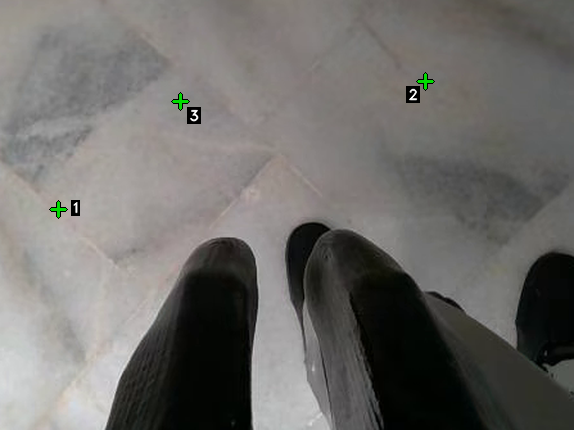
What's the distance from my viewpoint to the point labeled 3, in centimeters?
around 66.4cm

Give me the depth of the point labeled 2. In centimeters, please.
around 65.8cm

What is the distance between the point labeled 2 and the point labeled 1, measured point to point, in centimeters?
around 49.6cm

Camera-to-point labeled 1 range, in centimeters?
around 66.5cm

